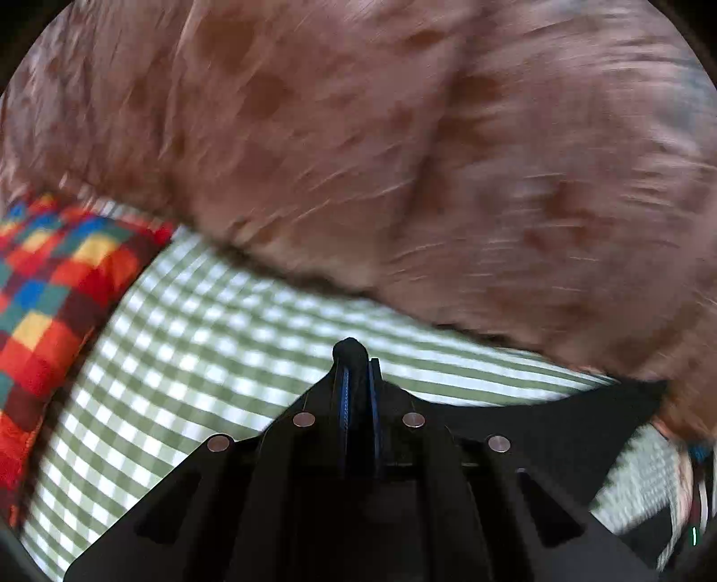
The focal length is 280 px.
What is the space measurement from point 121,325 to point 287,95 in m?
0.27

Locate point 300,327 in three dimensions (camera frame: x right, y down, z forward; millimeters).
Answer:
(-66, 31, 303)

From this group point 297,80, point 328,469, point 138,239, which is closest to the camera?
point 328,469

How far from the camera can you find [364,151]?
19.1 centimetres

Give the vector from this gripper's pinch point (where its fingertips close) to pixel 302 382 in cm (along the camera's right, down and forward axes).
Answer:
(-5.5, 4.7, 12.8)

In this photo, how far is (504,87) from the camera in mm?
135

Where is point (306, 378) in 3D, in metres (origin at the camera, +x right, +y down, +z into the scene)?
(-0.052, 0.078, 0.263)

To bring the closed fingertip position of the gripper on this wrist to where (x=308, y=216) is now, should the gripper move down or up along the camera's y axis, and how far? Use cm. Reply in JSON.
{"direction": "up", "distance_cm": 11.1}

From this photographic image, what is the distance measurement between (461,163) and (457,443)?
200 mm

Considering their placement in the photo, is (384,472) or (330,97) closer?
(384,472)

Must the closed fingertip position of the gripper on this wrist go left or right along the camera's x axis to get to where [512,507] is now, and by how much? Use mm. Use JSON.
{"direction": "right", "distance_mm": 34}

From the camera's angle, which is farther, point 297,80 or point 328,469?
point 297,80

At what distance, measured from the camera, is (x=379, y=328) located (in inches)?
13.30

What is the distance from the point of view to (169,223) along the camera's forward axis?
295mm

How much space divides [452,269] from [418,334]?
109 millimetres

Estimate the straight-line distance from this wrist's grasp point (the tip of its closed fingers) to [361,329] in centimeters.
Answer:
19.7

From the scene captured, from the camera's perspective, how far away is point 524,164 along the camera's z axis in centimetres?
17.6

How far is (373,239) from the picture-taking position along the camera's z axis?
0.27 meters

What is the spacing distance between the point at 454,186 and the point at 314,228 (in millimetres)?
132

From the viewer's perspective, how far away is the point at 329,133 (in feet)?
0.59

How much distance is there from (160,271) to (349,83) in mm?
283

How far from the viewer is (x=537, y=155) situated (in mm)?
169

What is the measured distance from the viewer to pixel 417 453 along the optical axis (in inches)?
2.62

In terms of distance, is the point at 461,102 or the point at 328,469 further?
the point at 461,102

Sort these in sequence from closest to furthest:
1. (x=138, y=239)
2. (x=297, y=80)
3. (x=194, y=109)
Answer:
1. (x=297, y=80)
2. (x=194, y=109)
3. (x=138, y=239)

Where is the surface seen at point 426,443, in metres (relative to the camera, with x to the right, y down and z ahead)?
(0.019, 0.040, 0.067)

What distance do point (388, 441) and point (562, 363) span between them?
0.48 meters
